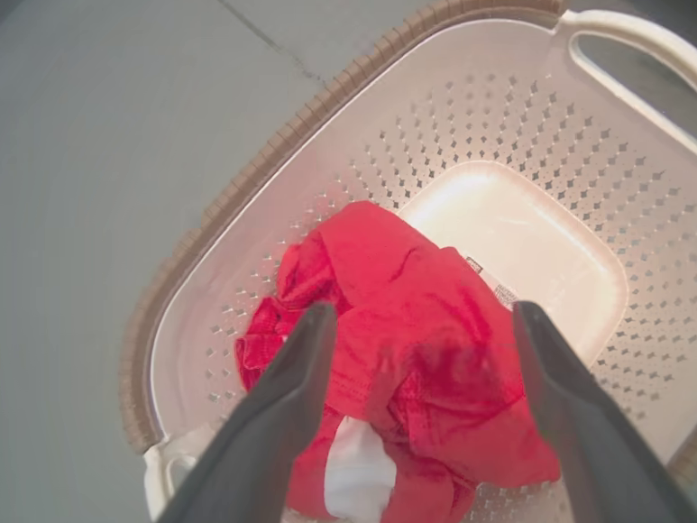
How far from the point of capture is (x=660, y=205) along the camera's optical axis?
0.208m

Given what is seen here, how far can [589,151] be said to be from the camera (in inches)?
9.06

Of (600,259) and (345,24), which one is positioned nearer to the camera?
(600,259)

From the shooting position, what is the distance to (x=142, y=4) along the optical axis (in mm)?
477

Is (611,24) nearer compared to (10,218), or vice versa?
(611,24)

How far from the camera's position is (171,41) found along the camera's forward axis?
1.513ft

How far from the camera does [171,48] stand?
46.0 centimetres

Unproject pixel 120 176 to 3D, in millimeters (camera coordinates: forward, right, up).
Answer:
(444, -203, 77)

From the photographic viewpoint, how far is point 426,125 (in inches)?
11.12

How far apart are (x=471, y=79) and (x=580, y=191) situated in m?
0.095

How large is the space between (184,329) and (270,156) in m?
0.116

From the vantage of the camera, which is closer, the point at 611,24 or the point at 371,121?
the point at 611,24

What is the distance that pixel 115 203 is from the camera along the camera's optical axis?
0.439 metres

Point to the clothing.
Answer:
(405, 318)

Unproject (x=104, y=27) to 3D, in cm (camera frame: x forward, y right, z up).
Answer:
(48.1, -23.6, 22.9)

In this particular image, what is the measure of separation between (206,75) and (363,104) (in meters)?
0.239

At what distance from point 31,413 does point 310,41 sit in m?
0.412

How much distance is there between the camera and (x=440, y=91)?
0.264 metres
